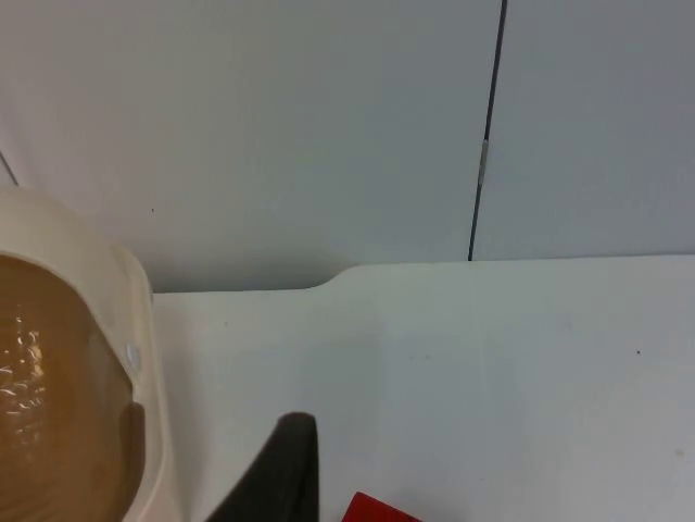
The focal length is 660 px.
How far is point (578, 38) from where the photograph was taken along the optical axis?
0.462 metres

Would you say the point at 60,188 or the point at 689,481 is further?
the point at 60,188

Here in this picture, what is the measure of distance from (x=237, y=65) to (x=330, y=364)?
252 mm

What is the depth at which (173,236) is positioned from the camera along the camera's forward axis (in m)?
0.618

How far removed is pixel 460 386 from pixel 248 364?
0.182m

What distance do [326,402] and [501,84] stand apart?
0.927ft

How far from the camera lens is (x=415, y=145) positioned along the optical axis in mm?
535

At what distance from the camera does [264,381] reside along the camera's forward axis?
560 millimetres

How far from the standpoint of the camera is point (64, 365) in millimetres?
343

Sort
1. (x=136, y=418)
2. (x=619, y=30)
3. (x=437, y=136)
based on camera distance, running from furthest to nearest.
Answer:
(x=437, y=136) > (x=619, y=30) > (x=136, y=418)

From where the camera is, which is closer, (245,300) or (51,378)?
(51,378)

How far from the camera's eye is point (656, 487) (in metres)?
0.479

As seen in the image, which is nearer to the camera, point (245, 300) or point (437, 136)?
point (437, 136)

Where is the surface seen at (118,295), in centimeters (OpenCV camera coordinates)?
(-14.0, 0.9, 41.1)

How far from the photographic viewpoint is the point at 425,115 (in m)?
0.513

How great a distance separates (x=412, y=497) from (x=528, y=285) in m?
0.236

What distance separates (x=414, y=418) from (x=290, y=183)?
22.2 cm

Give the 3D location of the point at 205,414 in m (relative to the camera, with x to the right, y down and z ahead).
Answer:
(-0.114, 0.110, 0.541)

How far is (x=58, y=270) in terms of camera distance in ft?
1.115

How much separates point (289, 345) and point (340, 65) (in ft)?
0.791

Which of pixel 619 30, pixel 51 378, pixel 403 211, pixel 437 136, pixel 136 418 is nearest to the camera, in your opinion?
pixel 51 378

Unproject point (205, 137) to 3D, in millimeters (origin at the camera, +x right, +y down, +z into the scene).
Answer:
(-112, -114, 532)

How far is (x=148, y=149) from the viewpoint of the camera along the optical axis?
54.2 centimetres
